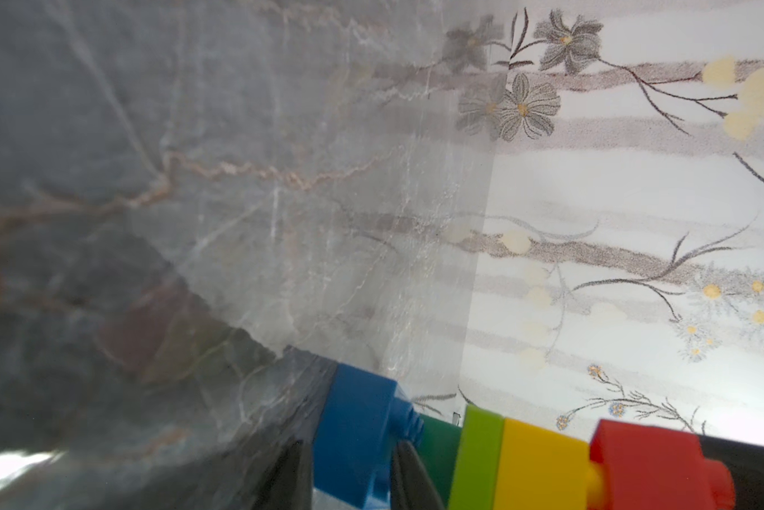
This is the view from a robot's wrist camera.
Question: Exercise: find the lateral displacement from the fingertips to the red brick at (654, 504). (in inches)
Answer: 2.7 inches right.

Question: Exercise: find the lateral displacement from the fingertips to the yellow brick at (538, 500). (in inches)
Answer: 1.8 inches right.

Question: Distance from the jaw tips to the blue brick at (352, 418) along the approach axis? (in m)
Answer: About 0.013 metres.

